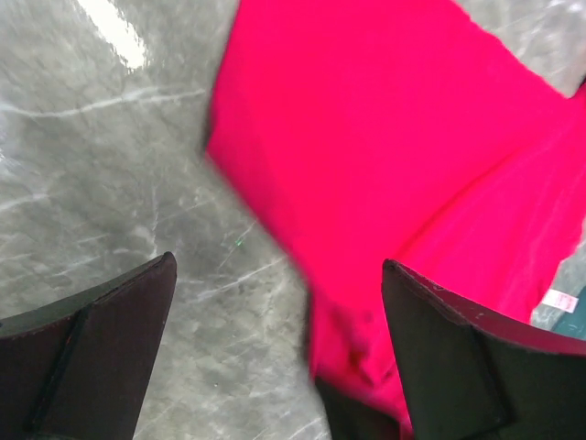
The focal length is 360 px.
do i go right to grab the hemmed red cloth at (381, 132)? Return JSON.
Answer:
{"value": true}
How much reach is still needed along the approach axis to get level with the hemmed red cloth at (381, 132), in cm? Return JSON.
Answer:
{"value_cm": 15.2}
